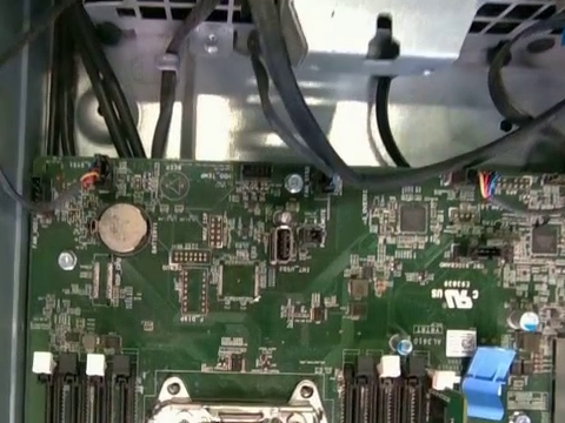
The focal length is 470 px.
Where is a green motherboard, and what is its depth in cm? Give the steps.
Pixel: (245, 282)
Edge pixels: (27, 347), (552, 352)
Size in pixels = sqrt((552 - 27)^2 + (352 - 347)^2) = 525 px
Physical size: about 22.4 cm
Depth = focal length * physical size / size in pixels = 470 * 22.4 / 525 = 20.1 cm
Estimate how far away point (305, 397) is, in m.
0.196
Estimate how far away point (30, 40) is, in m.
0.172
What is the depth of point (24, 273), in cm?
19.4
